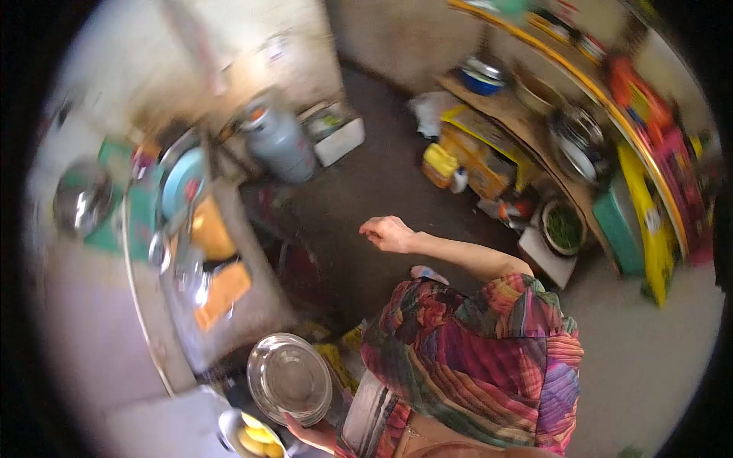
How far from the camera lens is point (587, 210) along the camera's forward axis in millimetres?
647

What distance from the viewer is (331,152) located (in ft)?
4.683

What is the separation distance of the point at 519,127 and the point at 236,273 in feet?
3.516

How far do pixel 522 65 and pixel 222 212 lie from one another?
4.516 feet

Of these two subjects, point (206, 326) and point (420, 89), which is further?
point (420, 89)

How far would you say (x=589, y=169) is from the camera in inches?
21.63

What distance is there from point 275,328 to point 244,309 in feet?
0.356

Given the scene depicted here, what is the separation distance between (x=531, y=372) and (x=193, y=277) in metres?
0.826

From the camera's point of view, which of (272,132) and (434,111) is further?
(434,111)

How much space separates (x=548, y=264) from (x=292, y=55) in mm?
1868

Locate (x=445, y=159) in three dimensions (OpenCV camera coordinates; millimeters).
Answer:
(394, -412, 1233)

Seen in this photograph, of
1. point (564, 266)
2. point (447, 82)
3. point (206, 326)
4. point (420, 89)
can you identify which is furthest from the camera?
point (420, 89)

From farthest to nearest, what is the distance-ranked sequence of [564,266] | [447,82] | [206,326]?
[564,266], [447,82], [206,326]

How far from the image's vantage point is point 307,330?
1.110 m

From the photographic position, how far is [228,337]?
1.828 ft

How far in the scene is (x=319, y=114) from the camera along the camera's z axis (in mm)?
1375

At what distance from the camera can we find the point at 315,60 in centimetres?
109.3

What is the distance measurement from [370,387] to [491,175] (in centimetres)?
121.7

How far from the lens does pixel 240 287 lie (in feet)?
1.910

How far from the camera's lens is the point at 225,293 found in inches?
22.64

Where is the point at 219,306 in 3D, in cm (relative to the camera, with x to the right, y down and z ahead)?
(-47.8, 22.4, 57.3)

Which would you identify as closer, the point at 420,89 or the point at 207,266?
the point at 207,266

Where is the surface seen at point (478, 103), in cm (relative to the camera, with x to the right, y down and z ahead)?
(40.9, -51.6, 76.5)
